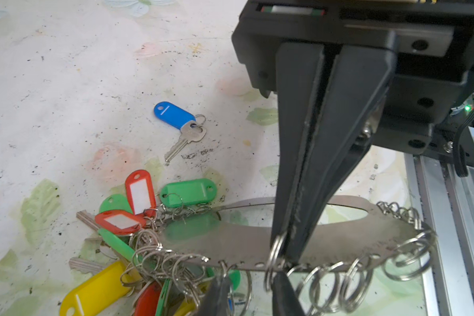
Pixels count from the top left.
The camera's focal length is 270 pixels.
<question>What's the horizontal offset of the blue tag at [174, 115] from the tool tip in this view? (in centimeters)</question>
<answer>7.9 cm left or so.</answer>
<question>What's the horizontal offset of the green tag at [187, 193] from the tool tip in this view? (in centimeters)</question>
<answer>5.2 cm left or so.</answer>
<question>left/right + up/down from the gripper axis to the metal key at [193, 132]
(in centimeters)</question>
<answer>In the tool frame, pointing the fingers straight at the metal key at [193, 132] calls for a shift of 5.8 cm left and 3.4 cm down.</answer>
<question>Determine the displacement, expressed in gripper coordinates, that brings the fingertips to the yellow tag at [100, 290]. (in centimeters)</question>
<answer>It's 9.8 cm left, 7.5 cm down and 5.6 cm forward in the gripper's frame.</answer>
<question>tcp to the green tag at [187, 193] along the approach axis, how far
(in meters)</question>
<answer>About 0.124 m.</answer>
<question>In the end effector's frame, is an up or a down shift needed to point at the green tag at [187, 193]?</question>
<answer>For pointing at the green tag at [187, 193], the required vertical shift in the gripper's frame is down.</answer>
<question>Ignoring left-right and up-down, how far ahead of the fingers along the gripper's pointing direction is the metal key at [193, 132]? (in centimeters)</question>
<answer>About 19.6 cm along the axis.</answer>
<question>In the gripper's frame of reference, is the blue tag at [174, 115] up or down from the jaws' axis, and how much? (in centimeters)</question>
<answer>For the arm to point straight at the blue tag at [174, 115], its up/down shift in the tool frame is 2.2 cm down.</answer>
